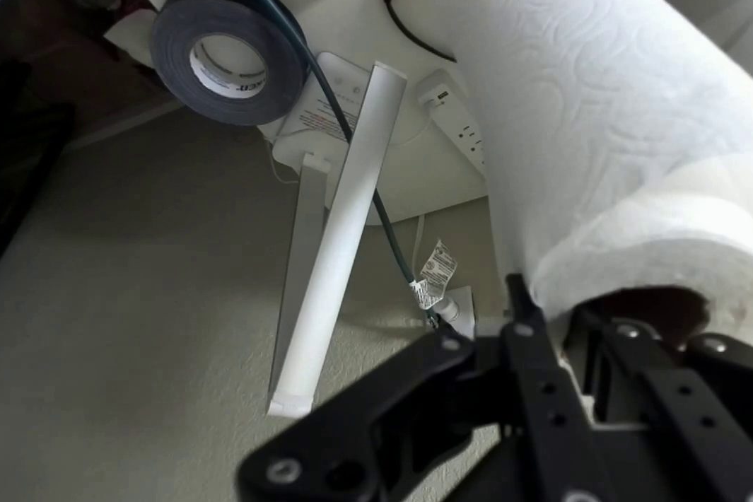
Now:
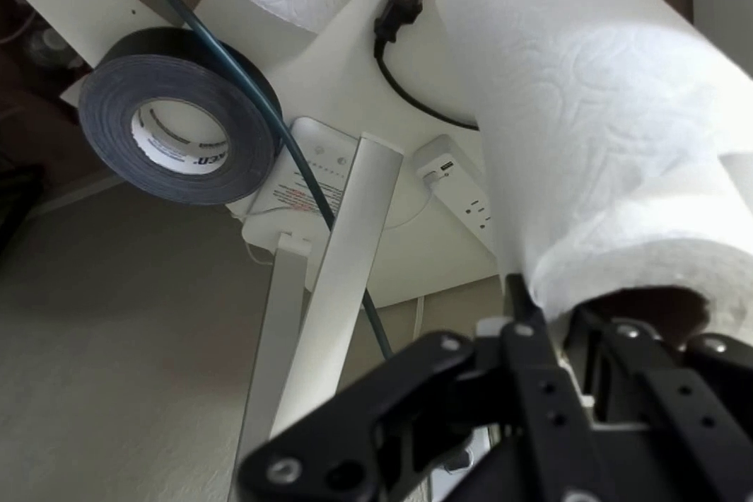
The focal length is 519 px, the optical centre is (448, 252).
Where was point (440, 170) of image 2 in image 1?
[437, 98]
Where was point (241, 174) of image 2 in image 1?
[274, 100]
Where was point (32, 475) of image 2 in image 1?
[96, 362]
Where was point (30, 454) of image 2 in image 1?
[91, 346]
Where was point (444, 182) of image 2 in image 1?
[440, 109]
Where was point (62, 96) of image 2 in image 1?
[106, 35]
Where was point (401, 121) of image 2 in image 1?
[406, 57]
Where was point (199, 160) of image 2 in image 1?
[241, 87]
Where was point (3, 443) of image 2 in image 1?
[67, 339]
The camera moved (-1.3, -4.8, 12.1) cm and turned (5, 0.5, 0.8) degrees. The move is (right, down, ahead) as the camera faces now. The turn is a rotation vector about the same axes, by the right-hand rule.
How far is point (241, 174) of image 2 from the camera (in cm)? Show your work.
In image 1: (274, 100)
Lens distortion: small
Without the rotation = (274, 100) rotated by (-5, -0.5, -0.8) degrees = (271, 150)
Shift in x = 271 - 241 = 30 px
Pixels from centre = 271 - 448 = -177 px
Depth = (focal length × move right - pixels from centre × move ahead) / shift = (519 × (-1.3) - (-177) × 12.1) / 30 = (-674.7 - (-2141.7)) / 30 = 1467 / 30 = 48.9 cm
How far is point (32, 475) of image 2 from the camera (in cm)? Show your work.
In image 1: (96, 362)
Lens distortion: small
Without the rotation = (96, 362) rotated by (-5, -0.5, -0.8) degrees = (83, 416)
Shift in y = 416 - 475 = -59 px
Pixels from centre = 416 - 252 = 164 px
Depth = (focal length × move down - pixels from centre × move ahead) / shift = (519 × (-4.8) - 164 × 12.1) / (-59) = (-2491.2 - 1984.4) / (-59) = -4475.6 / (-59) = 75.9 cm
